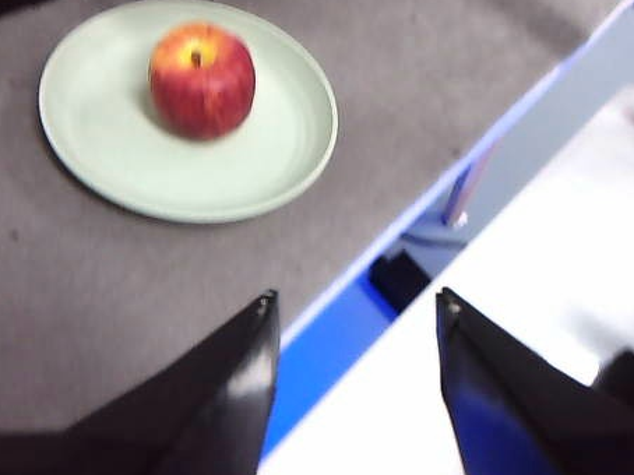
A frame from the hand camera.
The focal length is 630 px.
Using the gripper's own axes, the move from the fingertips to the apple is 10 centimeters to the left, 0 centimeters up and 29 centimeters forward.
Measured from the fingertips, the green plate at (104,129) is 35 centimeters away.
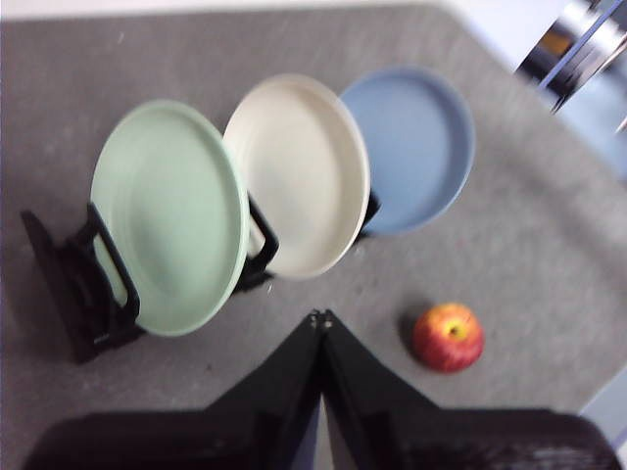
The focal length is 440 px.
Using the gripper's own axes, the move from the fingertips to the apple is 14 centimeters to the right, 20 centimeters down and 30 centimeters forward.
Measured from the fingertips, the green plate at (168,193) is 31 centimeters away.
